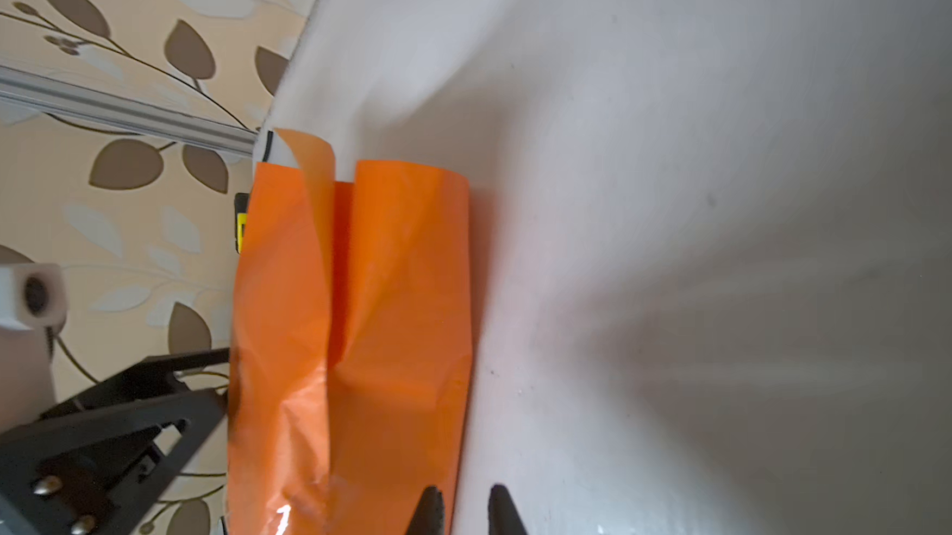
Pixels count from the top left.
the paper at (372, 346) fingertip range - 57 mm
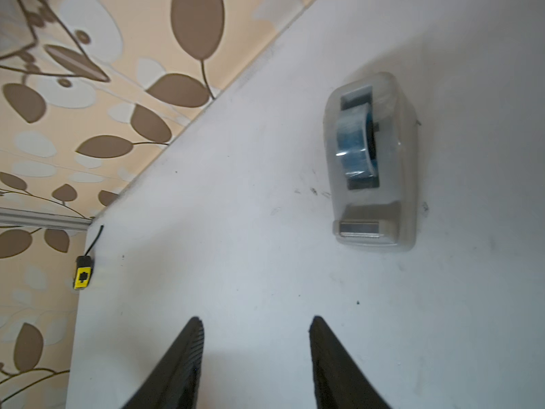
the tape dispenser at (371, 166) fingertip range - 123 mm
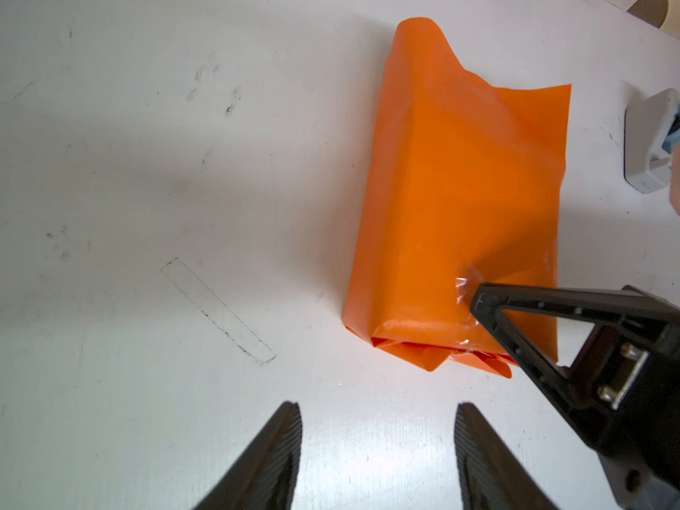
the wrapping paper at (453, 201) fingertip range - 144 mm
